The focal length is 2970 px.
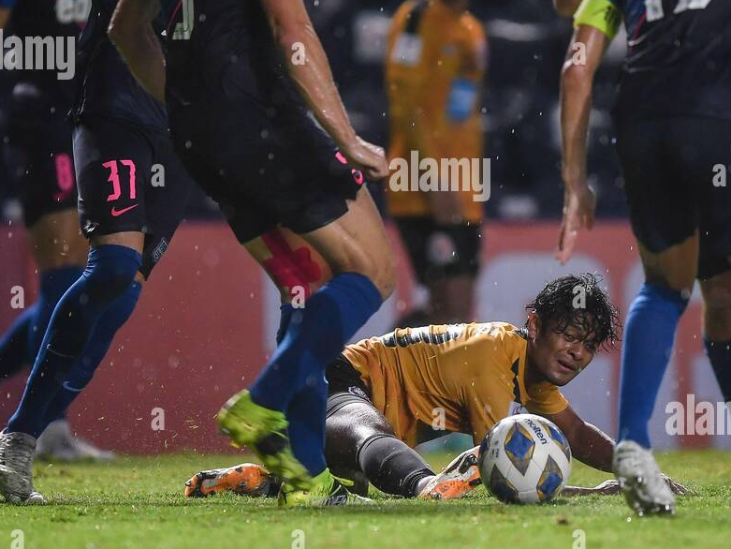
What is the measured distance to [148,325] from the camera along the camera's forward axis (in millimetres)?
13935

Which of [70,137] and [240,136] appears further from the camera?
[70,137]

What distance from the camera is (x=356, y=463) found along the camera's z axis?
29.4ft

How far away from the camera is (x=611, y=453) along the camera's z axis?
31.9ft

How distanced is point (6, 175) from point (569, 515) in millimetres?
8600

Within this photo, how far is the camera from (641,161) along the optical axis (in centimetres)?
754

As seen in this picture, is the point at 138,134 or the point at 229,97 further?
the point at 138,134

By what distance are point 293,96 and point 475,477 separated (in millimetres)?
1605

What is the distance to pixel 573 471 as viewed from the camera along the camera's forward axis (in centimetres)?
1219

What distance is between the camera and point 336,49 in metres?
17.6

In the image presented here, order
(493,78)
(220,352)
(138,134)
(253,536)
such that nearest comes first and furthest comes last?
(253,536) → (138,134) → (220,352) → (493,78)

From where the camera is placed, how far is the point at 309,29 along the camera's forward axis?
7.54 meters

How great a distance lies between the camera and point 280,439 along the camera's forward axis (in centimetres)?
742

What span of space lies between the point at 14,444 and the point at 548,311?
5.87 feet

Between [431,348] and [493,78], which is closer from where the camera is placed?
[431,348]

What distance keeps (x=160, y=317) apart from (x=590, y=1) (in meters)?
6.27

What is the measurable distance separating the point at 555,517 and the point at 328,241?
0.94 meters

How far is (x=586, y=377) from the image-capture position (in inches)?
554

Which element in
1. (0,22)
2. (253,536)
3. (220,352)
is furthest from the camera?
(220,352)

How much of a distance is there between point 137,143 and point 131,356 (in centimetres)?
467

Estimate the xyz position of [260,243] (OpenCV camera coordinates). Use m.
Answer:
(-0.29, -0.09, 8.09)

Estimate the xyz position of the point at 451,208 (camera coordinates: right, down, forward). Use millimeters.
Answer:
(412, -316, 14178)

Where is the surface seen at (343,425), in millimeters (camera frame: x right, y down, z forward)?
(-65, 460, 9046)
